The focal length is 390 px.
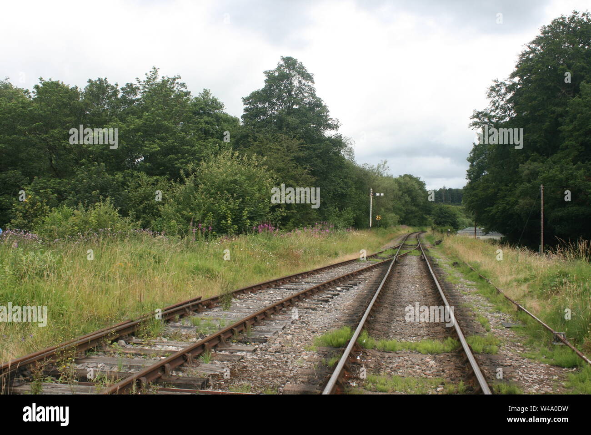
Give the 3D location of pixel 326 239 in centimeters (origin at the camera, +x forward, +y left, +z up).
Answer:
(2298, -182, -131)

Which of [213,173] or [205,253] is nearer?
[205,253]

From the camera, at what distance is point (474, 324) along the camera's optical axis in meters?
7.70

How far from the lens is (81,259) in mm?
8273

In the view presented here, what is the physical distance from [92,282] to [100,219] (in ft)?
20.6

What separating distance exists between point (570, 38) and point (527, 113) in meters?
5.98

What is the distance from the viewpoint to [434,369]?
5.01 m

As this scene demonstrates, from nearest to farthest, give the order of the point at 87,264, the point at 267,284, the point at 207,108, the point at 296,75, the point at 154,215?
the point at 87,264
the point at 267,284
the point at 154,215
the point at 296,75
the point at 207,108

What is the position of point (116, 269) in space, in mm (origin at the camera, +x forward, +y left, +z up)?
(8250, 3818, -1101)

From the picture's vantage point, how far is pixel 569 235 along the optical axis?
2806 centimetres

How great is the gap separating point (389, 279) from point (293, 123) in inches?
888

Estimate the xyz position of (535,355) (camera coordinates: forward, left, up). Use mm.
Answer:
(5742, -3569, -2043)

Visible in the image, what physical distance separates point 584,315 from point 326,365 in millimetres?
4691

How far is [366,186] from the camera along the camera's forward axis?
57.8 metres

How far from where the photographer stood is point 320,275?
14.0m

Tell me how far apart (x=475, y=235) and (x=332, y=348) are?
44.5 meters

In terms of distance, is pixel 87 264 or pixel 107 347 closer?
pixel 107 347

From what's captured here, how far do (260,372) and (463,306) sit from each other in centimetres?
654

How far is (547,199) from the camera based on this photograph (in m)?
26.6

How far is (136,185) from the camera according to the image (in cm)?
2877

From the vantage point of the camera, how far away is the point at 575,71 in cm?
2878

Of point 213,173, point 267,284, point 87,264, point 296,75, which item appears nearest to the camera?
point 87,264
